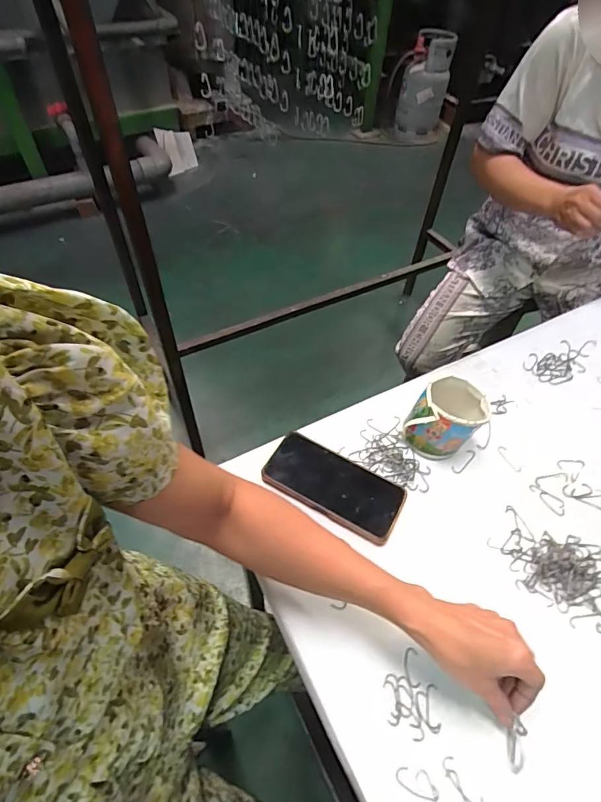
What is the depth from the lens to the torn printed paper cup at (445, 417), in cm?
56.4
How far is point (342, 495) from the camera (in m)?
0.525
